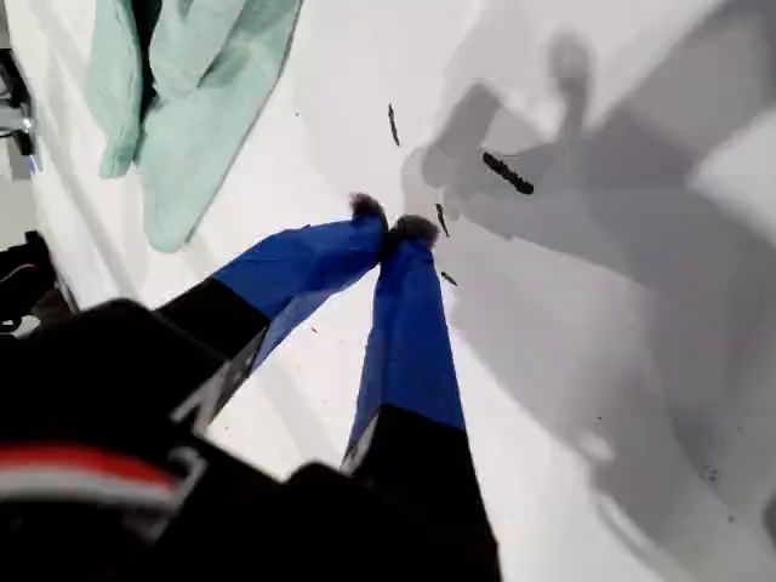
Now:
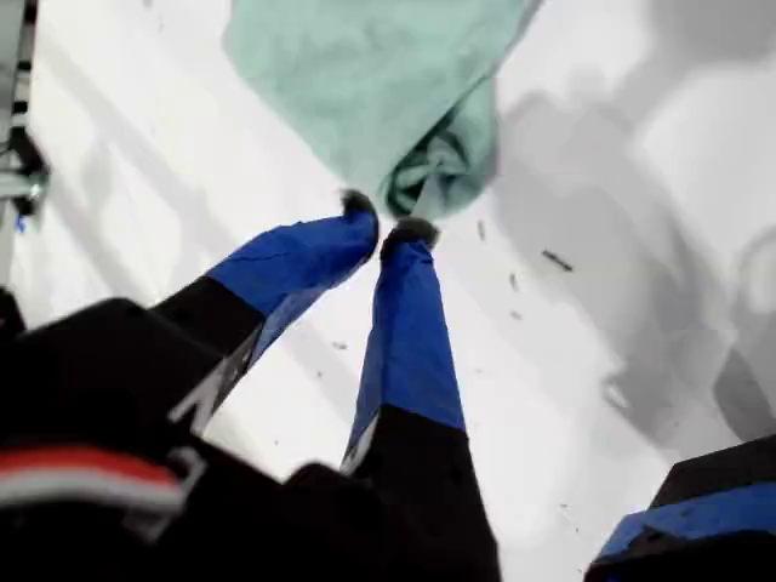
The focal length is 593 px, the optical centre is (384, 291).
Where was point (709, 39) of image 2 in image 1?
out of view
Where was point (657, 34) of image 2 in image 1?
out of view
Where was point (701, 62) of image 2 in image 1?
out of view
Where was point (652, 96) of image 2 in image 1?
out of view
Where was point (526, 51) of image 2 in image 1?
out of view
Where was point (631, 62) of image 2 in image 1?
out of view
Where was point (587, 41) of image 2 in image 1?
out of view
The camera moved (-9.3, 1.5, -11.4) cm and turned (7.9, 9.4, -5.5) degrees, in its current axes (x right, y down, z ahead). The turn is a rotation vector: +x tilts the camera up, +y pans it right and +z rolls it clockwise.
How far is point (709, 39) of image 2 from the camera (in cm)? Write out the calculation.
In image 1: out of view, so can't triangulate
Depth by eye ~ 21.3 cm
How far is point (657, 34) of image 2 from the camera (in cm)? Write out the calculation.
In image 1: out of view, so can't triangulate
Depth by eye ~ 22.4 cm
